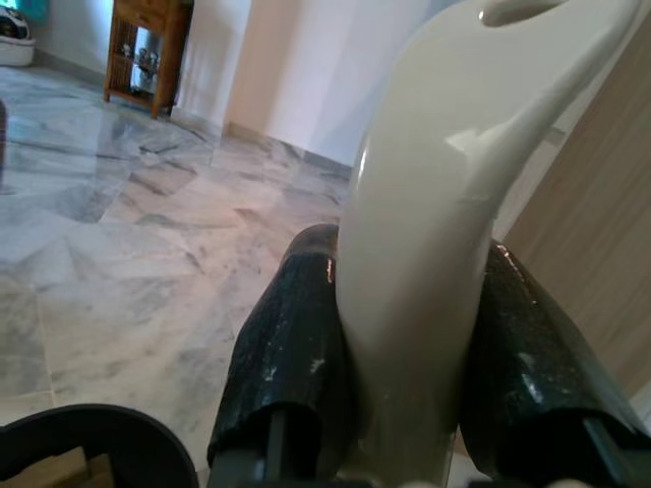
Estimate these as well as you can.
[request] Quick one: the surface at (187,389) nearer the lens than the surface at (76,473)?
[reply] no
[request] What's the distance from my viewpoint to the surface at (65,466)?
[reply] about 530 millimeters
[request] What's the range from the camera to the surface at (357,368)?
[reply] about 62 millimeters
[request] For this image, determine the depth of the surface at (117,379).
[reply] about 899 millimeters
